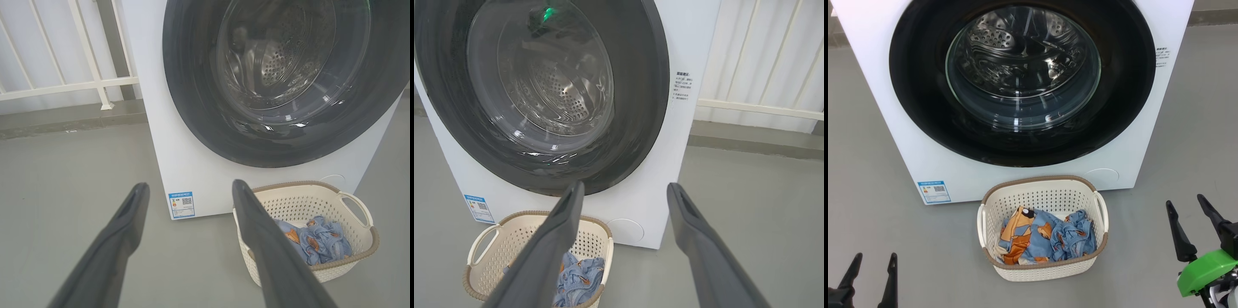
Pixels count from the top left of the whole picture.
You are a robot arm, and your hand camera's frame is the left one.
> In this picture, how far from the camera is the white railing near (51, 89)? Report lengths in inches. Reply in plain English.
From where the picture was taken, the white railing near (51, 89) is about 41.6 inches away.
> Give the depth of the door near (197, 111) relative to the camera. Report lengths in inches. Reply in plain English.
Seen from the camera, the door near (197, 111) lies at a depth of 15.5 inches.
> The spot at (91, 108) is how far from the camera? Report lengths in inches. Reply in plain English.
The spot at (91, 108) sits 46.8 inches from the camera.
